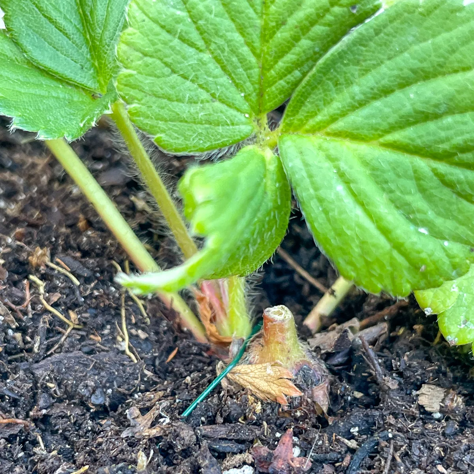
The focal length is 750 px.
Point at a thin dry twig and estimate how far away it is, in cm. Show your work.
Pixel: (126, 332)
Endpoints: (122, 291), (134, 362)
Span in pixels = √((134 - 122)² + (362 - 291)²) = 72 px
Actual span ≈ 1.6 cm
Distance from the camera = focal length · actual span / span in pixels = 750 · 1.6 / 72 = 16.7 cm
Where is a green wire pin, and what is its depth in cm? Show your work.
Pixel: (222, 373)
Endpoints: (185, 416), (260, 322)
Span in pixels = √((260 - 185)² + (416 - 322)²) = 120 px
Actual span ≈ 2.5 cm
Distance from the camera = focal length · actual span / span in pixels = 750 · 2.5 / 120 = 15.6 cm
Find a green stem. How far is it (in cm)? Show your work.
Pixel: (119, 227)
Endpoints: (54, 140), (206, 341)
Span in pixels = √((206 - 54)² + (341 - 140)²) = 252 px
Actual span ≈ 5.8 cm
Distance from the camera = focal length · actual span / span in pixels = 750 · 5.8 / 252 = 17.3 cm
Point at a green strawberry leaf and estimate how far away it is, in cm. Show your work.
Pixel: (228, 219)
Endpoints: (151, 292), (279, 159)
Span in pixels = √((279 - 151)² + (292 - 159)²) = 185 px
Actual span ≈ 3.1 cm
Distance from the camera = focal length · actual span / span in pixels = 750 · 3.1 / 185 = 12.6 cm
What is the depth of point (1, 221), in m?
0.169
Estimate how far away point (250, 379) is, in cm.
15.2
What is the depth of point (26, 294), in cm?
16.2
